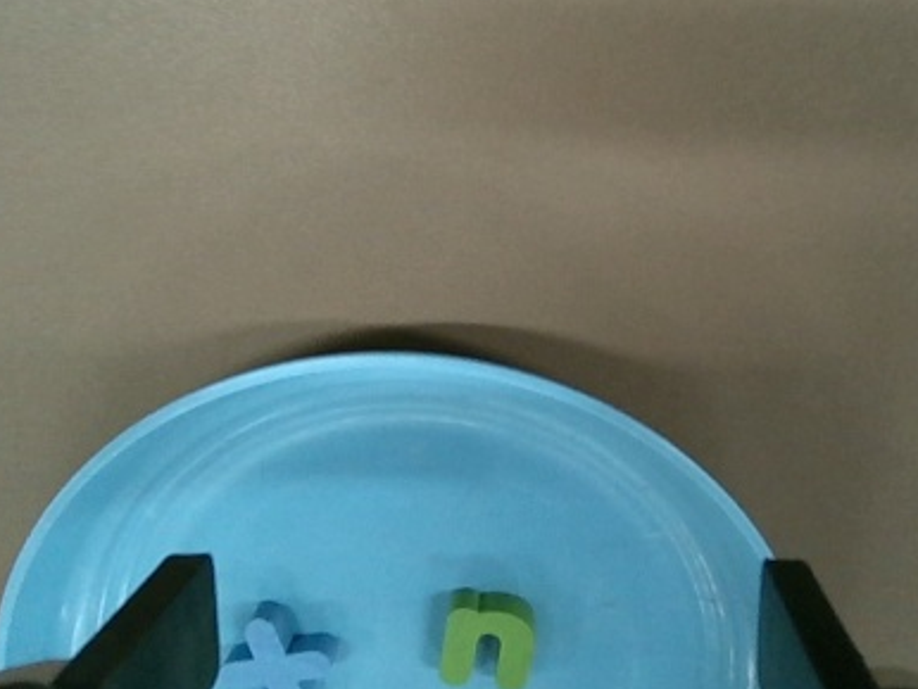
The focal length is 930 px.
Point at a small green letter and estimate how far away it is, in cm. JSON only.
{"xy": [481, 614], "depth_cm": 23.1}
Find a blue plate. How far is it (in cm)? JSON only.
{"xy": [355, 488], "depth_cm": 23.1}
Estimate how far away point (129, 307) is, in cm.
22.4
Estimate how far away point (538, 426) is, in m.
0.223
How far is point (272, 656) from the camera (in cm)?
23.6
